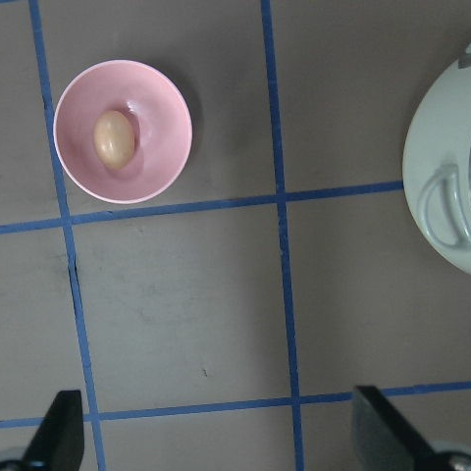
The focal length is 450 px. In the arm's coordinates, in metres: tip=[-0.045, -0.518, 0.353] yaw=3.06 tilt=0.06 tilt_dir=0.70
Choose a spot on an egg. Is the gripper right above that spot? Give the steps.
Egg: at (114, 137)
Spot straight below the gripper: (202, 242)
Error right in the picture: about -0.090 m
Error up in the picture: about 0.114 m
Picture right, in the arm's axes = (cos(yaw), sin(yaw)) = (cos(3.06), sin(3.06)) = (-0.997, 0.082)
Picture up, in the arm's axes = (-sin(yaw), cos(yaw)) = (-0.082, -0.997)
Move = error right * picture right + error up * picture up = -0.090 * (-0.997, 0.082) + 0.114 * (-0.082, -0.997) = (0.080, -0.121) m
Target = tip + move = (-0.045, -0.518) + (0.080, -0.121) = (0.035, -0.639) m
Length of the move = sqrt(0.080^2 + (-0.121)^2) = 0.145 m
Lined up (within 0.02 m)? 0.145 >= 0.02, so no
